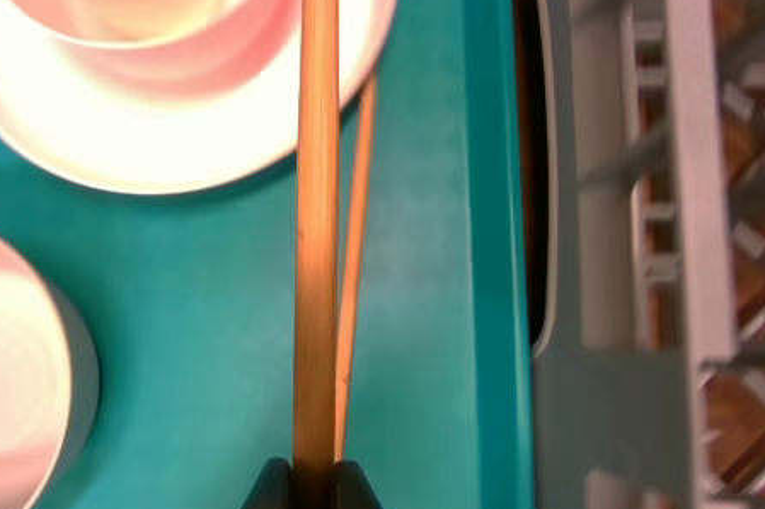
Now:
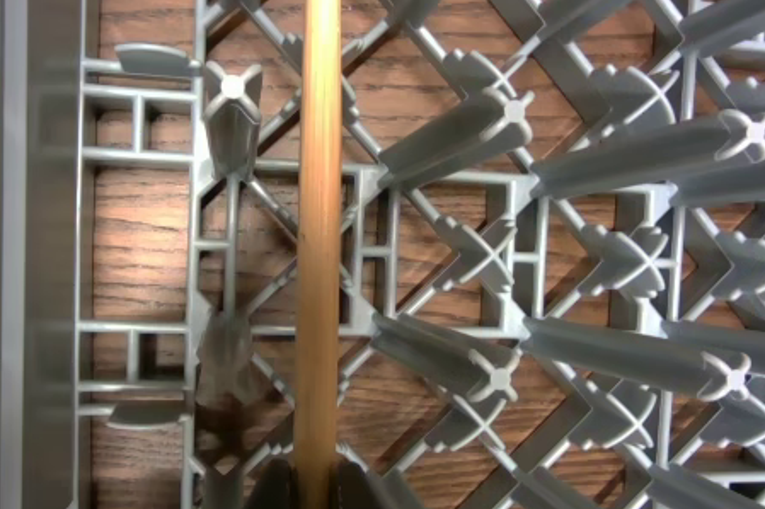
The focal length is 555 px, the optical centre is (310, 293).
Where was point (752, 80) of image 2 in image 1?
out of view
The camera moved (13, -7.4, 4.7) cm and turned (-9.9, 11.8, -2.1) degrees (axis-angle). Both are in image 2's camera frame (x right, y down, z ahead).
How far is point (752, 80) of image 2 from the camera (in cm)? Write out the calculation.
Match in image 1: out of view, so can't triangulate
Estimated depth ≈ 18.3 cm
